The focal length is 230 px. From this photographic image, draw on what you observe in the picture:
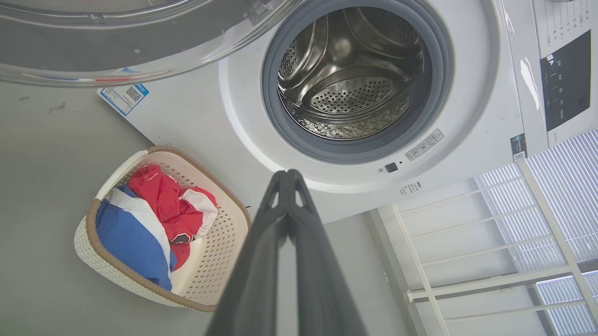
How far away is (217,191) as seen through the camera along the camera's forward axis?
533 millimetres

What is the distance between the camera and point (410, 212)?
76.79 inches

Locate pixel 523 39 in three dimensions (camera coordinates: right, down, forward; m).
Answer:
(0.353, -0.193, 0.333)

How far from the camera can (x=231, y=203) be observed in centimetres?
55.0

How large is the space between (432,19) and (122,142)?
26.07 inches

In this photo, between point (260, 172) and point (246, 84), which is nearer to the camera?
point (246, 84)

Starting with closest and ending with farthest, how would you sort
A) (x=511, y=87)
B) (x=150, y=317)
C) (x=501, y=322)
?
(x=511, y=87), (x=150, y=317), (x=501, y=322)

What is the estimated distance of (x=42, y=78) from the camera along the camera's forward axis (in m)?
0.189

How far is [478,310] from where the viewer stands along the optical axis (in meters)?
1.577

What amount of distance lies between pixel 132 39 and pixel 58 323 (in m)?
0.444

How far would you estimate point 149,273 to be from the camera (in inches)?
13.89

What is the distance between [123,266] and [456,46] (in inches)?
24.18

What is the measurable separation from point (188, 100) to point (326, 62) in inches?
18.97

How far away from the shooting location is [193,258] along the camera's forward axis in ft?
1.807

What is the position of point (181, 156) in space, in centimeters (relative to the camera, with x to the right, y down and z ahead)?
(-23.7, -1.4, 47.0)

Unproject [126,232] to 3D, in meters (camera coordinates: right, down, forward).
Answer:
(-0.268, 0.110, 0.353)

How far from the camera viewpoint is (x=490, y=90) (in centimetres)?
38.2

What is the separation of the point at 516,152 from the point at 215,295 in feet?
2.145

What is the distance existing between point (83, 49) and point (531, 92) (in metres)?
0.639

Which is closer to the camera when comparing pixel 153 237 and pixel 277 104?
pixel 153 237

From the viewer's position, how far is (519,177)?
158.4 centimetres

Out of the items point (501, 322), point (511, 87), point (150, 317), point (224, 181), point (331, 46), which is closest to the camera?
point (511, 87)

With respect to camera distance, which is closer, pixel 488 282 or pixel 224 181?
pixel 224 181
